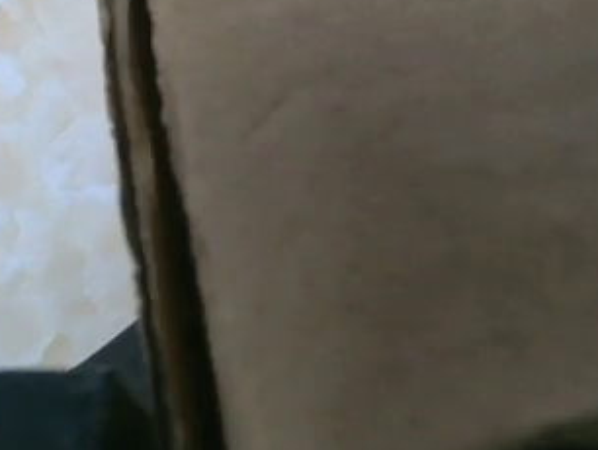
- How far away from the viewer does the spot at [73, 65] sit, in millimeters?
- 261 mm
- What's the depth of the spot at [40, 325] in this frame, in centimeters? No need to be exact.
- 23 cm
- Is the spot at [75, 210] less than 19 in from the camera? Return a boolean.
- true
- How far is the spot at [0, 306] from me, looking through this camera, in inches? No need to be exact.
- 9 in
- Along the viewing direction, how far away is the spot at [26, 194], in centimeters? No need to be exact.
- 25 cm
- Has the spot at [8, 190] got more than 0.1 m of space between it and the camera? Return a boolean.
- true
